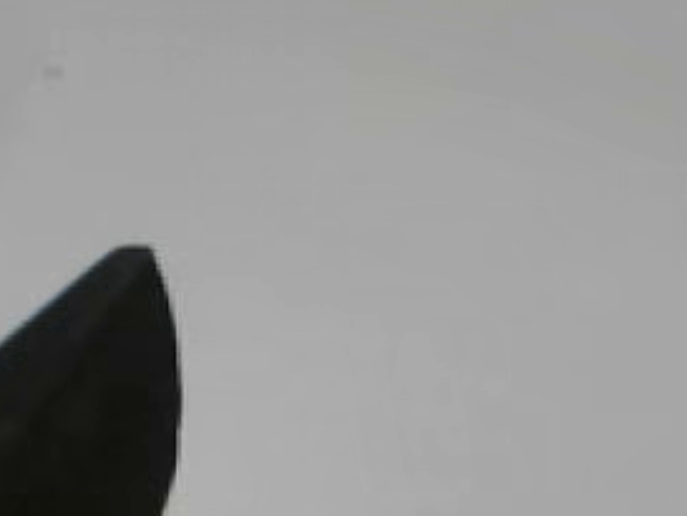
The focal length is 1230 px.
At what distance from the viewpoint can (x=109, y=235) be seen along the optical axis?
14.95 inches

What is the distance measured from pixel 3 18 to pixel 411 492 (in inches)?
8.23

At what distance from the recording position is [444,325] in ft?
1.178

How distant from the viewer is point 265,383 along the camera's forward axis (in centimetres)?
35.4

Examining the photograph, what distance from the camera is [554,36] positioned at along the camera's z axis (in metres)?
0.408

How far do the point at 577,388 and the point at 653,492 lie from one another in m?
0.034

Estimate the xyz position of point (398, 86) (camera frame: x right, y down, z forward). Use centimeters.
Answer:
(1.7, -5.5, 40.1)

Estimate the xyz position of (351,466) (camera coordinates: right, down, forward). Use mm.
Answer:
(3, 55, 342)

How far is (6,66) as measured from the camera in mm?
412

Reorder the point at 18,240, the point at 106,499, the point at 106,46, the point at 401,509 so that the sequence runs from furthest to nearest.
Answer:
the point at 106,46, the point at 18,240, the point at 401,509, the point at 106,499

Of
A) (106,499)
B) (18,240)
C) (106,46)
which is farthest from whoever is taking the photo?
(106,46)

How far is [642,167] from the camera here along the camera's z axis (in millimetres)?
381

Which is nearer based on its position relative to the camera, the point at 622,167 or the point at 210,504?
the point at 210,504

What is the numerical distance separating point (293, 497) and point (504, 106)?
0.139 m

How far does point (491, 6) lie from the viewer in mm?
416

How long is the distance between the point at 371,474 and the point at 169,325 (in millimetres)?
224

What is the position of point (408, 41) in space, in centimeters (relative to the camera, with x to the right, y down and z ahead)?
(2.1, -7.2, 41.0)

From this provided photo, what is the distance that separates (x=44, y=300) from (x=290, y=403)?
0.255ft

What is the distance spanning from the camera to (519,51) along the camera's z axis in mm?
406

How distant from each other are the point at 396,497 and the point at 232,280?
0.080 meters

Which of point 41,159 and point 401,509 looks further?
point 41,159

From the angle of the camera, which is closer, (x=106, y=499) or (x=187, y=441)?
(x=106, y=499)

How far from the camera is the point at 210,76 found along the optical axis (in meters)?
0.406
